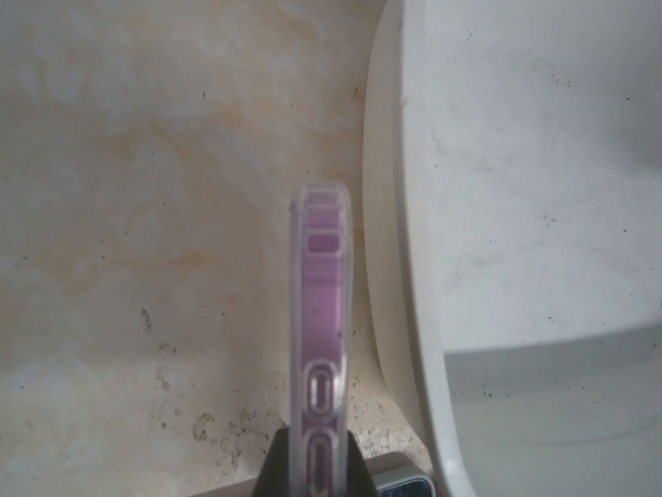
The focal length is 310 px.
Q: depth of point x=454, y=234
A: Approximately 20.4 cm
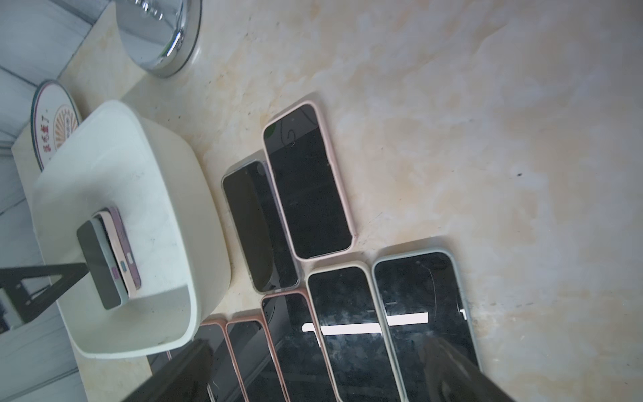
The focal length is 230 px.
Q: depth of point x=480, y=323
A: Approximately 19.8 cm
